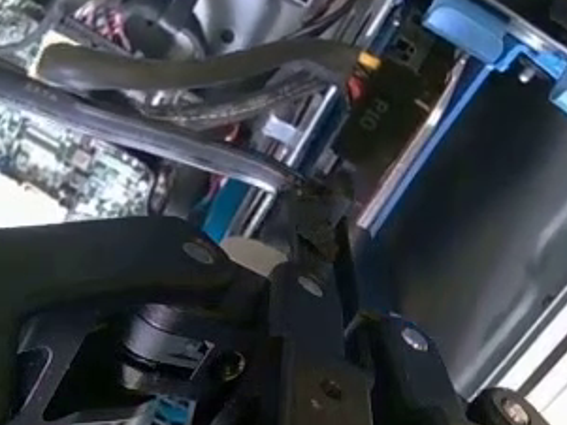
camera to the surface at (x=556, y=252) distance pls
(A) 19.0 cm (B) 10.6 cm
(A) 19.0 cm
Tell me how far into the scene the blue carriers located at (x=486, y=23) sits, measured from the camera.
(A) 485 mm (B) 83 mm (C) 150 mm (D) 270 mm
(C) 150 mm
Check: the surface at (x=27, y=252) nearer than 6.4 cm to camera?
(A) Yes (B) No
(B) No
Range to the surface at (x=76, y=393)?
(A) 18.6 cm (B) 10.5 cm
(B) 10.5 cm
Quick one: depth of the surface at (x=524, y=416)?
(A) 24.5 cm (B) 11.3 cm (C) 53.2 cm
(B) 11.3 cm
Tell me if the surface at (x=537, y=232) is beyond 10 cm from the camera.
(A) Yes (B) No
(A) Yes
